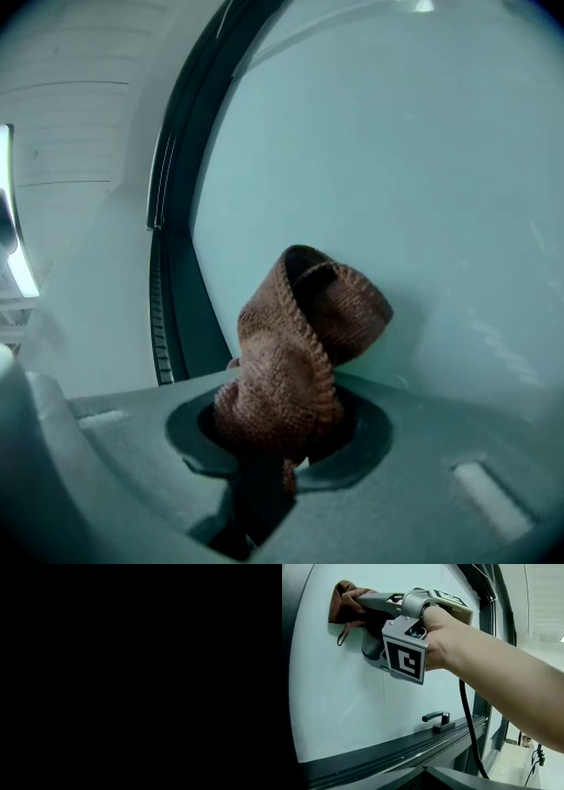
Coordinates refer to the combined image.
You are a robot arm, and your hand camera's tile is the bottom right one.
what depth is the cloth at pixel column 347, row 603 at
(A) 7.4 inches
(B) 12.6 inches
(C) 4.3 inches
A
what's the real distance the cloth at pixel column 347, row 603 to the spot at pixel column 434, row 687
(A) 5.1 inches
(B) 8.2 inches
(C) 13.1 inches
C
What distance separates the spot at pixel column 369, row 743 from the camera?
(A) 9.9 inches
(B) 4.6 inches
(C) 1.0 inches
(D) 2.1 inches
A
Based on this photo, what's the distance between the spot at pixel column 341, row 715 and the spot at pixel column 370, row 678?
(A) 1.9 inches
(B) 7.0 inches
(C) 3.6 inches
C
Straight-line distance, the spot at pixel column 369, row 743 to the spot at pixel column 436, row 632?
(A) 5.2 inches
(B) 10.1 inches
B
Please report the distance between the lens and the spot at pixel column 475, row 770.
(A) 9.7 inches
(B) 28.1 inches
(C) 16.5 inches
B
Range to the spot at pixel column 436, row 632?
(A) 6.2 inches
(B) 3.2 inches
A
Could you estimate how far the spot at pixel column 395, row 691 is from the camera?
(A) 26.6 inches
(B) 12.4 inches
B
